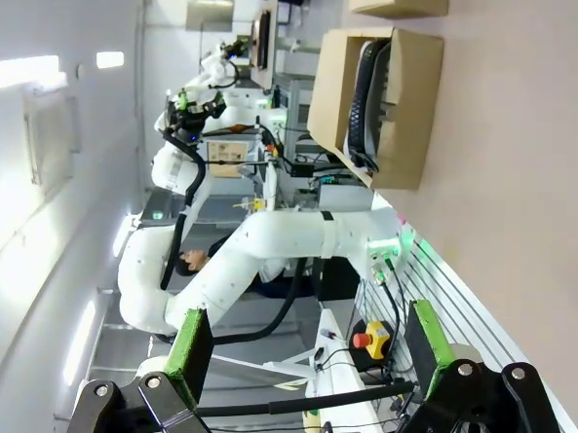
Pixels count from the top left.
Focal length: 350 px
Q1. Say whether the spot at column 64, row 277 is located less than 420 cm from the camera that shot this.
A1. Yep.

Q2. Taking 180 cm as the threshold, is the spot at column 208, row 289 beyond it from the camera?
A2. Nope.

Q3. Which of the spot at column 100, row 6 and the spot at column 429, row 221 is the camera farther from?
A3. The spot at column 100, row 6 is the more distant one.

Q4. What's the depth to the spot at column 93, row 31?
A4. About 326 cm.

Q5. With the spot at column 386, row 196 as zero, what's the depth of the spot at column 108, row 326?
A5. 279 cm behind.

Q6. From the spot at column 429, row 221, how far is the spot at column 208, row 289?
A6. About 52 cm.

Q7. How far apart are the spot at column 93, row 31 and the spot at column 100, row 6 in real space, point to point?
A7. Looks like 43 cm.

